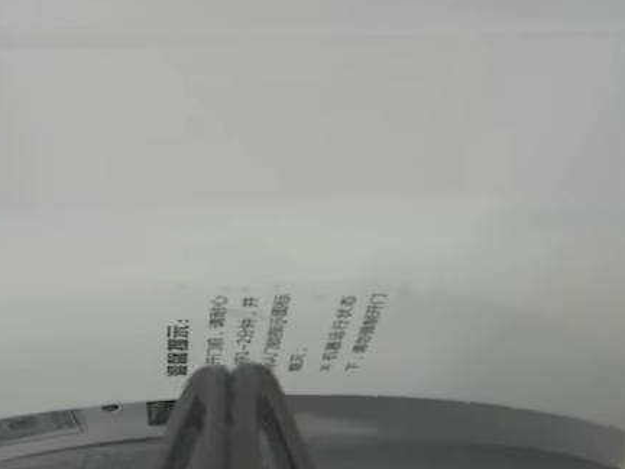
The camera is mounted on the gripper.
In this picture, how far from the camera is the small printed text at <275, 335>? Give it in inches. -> 6.4
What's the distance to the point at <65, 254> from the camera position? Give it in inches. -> 5.3
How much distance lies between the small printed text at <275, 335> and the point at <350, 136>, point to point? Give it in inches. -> 1.9
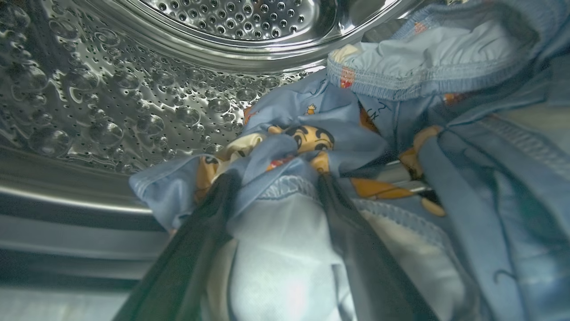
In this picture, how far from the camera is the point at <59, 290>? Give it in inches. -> 3.5
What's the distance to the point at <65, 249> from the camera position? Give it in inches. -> 3.7
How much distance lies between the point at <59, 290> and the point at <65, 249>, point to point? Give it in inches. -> 0.7
